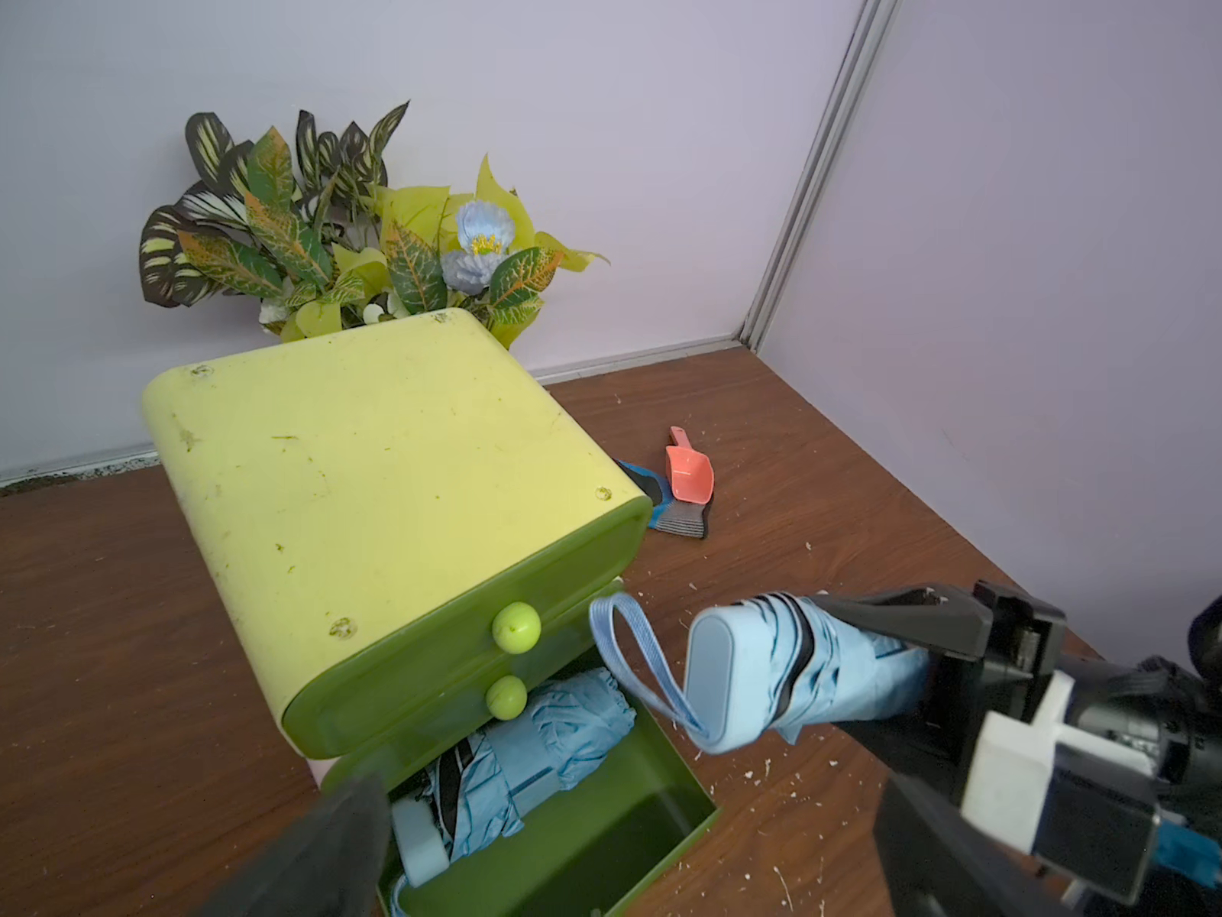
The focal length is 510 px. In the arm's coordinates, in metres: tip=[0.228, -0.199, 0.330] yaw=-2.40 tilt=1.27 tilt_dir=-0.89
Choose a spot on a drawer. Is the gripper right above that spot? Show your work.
Drawer: at (438, 720)
Where the gripper would land: (560, 903)
Offset right in the image ≈ -0.062 m
Offset up in the image ≈ 0.086 m
Image right, in the arm's axes = (cos(yaw), sin(yaw)) = (cos(-2.40), sin(-2.40)) = (-0.737, -0.675)
Image up, in the arm's axes = (-sin(yaw), cos(yaw)) = (0.675, -0.737)
Move = offset right * image right + offset up * image up = -0.062 * (-0.737, -0.675) + 0.086 * (0.675, -0.737) = (0.104, -0.022) m
Target = tip + move = (0.228, -0.199) + (0.104, -0.022) = (0.332, -0.221) m
Length of the move = sqrt(0.104^2 + (-0.022)^2) = 0.106 m
Lined up (within 0.02 m)? 0.106 >= 0.02, so no
